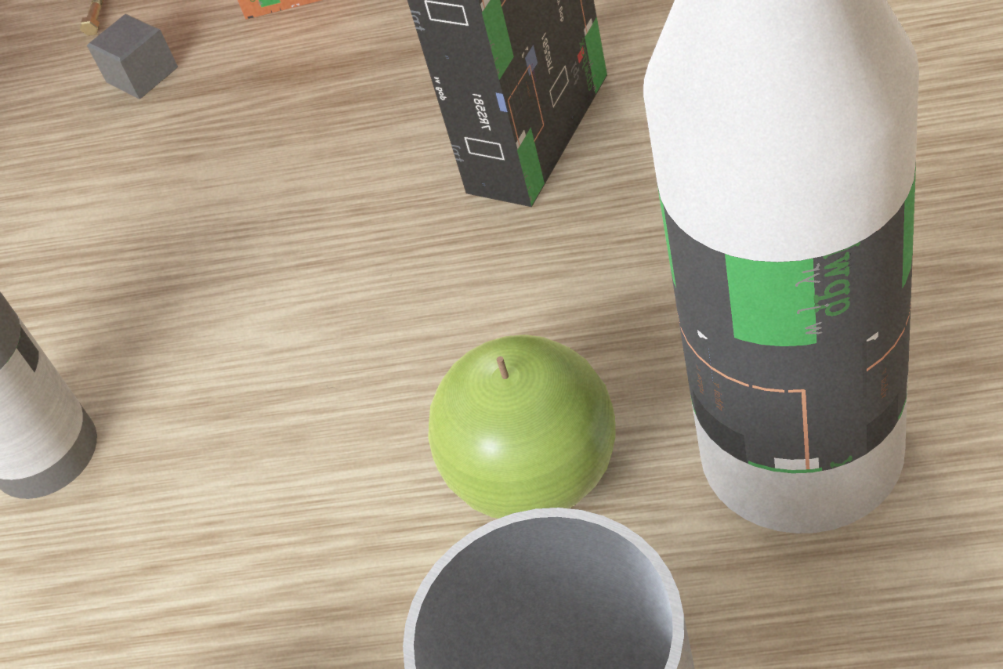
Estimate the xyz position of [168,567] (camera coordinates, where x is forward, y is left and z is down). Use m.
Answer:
(0.569, 0.131, 0.092)

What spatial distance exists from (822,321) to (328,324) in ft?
0.870

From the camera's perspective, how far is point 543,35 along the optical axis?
24.55 inches

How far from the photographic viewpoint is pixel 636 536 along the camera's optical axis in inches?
15.93

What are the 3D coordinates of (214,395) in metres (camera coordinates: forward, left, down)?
(0.621, 0.123, 0.026)

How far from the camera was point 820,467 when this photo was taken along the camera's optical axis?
0.491 meters

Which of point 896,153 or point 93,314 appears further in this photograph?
point 93,314

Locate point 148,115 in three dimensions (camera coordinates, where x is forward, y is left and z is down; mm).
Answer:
(749, 183, -113)

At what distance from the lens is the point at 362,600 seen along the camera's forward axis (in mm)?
543

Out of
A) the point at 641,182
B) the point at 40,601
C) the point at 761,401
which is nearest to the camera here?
the point at 761,401

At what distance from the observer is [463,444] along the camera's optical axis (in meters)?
0.511

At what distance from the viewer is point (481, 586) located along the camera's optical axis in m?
0.431

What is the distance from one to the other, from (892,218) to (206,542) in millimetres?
302

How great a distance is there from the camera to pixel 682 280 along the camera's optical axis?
44.9 centimetres

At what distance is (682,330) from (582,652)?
11.2 cm

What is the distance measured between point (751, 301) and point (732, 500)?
0.125m

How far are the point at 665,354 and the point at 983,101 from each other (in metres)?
0.192

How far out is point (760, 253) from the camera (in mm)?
410

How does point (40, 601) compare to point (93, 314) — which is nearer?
point (40, 601)

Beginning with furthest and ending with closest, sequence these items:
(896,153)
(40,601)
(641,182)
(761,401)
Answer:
1. (641,182)
2. (40,601)
3. (761,401)
4. (896,153)

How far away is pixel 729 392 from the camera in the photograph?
47.2 cm

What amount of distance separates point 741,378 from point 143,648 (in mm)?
252

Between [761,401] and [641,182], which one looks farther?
[641,182]
